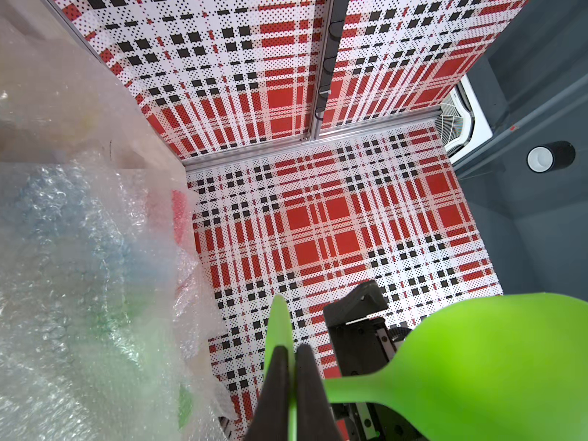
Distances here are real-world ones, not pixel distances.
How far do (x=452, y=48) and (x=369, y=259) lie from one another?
613 mm

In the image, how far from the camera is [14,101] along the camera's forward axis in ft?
0.576

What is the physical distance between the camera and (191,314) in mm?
432

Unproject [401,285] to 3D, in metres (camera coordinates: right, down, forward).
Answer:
(0.351, 0.199, 0.816)

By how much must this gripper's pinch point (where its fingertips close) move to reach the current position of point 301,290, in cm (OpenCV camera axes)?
(2.5, 16.1, 70.0)

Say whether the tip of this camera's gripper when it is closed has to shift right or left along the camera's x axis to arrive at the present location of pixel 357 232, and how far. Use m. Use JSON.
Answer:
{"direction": "right", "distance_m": 0.215}

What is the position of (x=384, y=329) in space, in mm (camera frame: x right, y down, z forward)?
(98, 110, 269)

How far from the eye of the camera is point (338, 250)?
2.724ft

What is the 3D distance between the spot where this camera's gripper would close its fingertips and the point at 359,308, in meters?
0.148

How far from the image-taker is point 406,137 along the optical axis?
93.7 centimetres

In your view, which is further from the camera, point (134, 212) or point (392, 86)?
point (392, 86)

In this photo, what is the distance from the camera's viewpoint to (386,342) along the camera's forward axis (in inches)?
10.26

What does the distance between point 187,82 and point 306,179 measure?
1.492 ft

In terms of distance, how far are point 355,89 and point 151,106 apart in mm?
561

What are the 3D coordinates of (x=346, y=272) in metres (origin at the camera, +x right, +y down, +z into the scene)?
(0.172, 0.159, 0.815)

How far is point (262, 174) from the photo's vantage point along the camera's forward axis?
87.9 centimetres

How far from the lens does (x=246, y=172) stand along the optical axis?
87.8 centimetres

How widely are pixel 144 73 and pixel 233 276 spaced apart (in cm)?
55.6

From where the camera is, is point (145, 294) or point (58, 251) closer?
point (58, 251)

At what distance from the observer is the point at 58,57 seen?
0.727ft

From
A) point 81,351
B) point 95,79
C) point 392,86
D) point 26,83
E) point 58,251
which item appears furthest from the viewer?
point 392,86

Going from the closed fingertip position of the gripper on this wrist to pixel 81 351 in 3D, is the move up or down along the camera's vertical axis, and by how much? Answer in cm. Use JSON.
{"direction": "down", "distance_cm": 6.8}

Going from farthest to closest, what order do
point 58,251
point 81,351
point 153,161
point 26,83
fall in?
point 153,161 > point 81,351 > point 58,251 > point 26,83

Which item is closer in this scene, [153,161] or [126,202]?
[126,202]

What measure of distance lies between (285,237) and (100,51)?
0.617 meters

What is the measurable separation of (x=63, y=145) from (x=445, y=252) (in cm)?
97.4

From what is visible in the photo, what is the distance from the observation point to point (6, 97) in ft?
0.556
